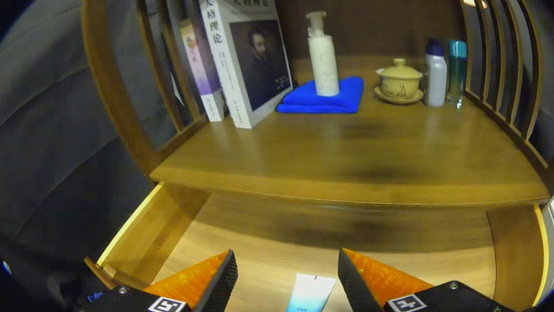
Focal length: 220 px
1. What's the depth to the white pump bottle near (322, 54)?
33.3 cm or so.
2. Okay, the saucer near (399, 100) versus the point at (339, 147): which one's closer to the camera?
Should be the point at (339, 147).
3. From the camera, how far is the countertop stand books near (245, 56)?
Roughly 30.4 cm.
